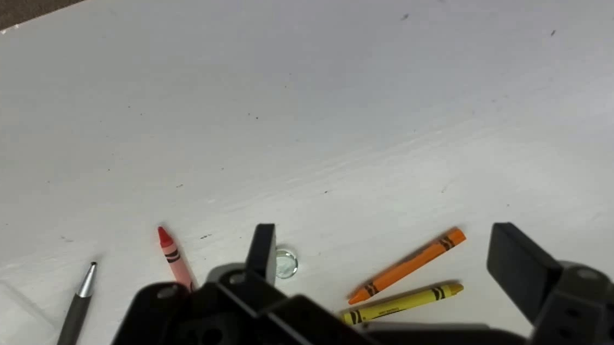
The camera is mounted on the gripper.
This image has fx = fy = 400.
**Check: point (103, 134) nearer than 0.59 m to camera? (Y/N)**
Y

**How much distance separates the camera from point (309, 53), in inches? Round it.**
9 in

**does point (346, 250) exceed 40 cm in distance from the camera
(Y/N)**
N

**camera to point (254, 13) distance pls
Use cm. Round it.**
23 cm

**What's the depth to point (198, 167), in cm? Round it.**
25 cm

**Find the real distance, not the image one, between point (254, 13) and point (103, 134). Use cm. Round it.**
12 cm

